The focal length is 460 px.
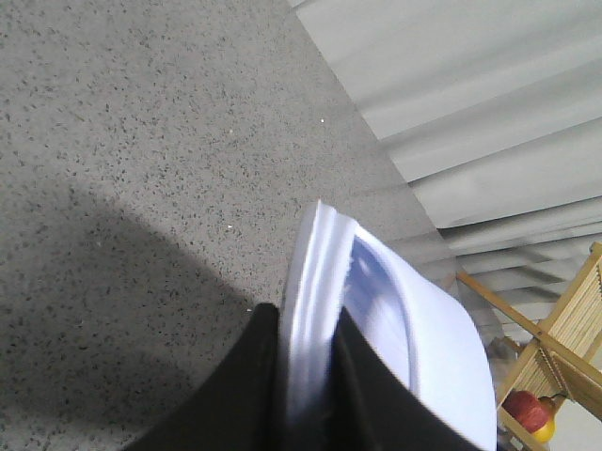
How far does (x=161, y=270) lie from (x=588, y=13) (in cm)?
55.7

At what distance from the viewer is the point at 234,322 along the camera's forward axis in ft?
1.05

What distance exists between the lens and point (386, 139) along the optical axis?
719mm

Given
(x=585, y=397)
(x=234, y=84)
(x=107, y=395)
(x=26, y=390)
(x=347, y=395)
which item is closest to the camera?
(x=347, y=395)

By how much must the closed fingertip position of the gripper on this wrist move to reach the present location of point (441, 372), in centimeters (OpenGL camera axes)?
(4.1, -1.5, -1.9)

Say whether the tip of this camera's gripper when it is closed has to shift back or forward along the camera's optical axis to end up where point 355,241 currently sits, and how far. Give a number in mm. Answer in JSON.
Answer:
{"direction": "forward", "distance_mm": 27}

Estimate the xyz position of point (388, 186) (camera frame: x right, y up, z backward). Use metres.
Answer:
(0.134, 0.031, -0.710)

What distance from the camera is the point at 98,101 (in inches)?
10.25

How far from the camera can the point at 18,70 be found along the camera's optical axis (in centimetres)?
22.3

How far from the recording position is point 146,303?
257 mm

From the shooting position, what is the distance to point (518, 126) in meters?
0.68

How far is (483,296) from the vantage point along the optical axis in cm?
93.0

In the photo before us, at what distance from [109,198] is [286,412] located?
197 millimetres

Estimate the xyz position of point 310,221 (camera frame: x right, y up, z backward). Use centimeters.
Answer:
(0.2, -0.3, -10.4)

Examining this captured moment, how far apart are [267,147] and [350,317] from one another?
0.32 m

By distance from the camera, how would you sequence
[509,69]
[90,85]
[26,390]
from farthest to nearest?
[509,69] > [90,85] > [26,390]

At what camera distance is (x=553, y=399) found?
3.341 feet

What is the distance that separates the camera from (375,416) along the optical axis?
2.74 inches

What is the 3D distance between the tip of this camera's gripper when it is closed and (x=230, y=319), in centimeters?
20.9

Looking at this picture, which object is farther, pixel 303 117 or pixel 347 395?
pixel 303 117

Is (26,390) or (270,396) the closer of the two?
(270,396)

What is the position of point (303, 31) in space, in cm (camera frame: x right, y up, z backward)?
(0.2, 20.6, -54.6)

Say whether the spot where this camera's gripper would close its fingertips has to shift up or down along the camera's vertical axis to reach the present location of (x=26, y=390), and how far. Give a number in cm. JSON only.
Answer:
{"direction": "down", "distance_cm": 4.3}

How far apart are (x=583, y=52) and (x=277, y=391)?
0.61m

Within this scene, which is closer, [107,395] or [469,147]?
[107,395]

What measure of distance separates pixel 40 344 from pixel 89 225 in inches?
2.41

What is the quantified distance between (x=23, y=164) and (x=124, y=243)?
6.4cm
